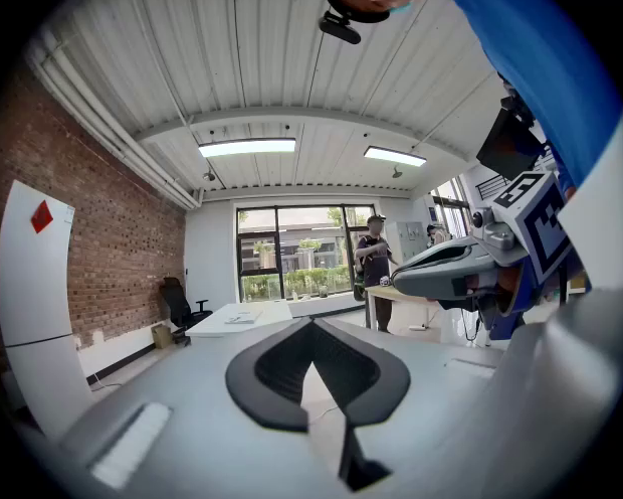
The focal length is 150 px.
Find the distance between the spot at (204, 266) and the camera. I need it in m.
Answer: 2.81
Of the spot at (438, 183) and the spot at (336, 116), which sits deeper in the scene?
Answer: spot at (438, 183)
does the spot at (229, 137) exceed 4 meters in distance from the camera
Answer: nope
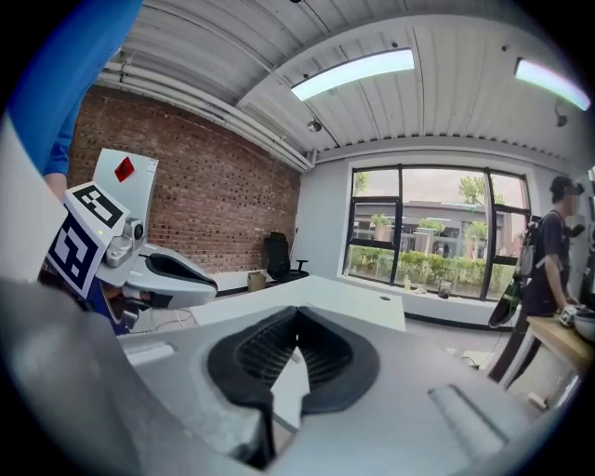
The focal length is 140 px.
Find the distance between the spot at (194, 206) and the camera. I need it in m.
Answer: 1.59
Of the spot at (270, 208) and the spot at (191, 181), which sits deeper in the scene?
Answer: spot at (270, 208)
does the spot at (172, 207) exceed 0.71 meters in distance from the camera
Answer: yep
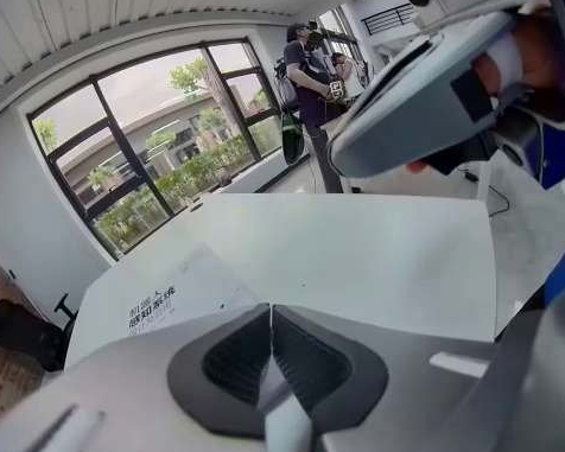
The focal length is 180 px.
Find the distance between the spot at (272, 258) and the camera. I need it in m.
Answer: 0.23
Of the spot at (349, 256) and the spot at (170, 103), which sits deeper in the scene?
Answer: spot at (170, 103)
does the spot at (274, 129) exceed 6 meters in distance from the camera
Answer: nope
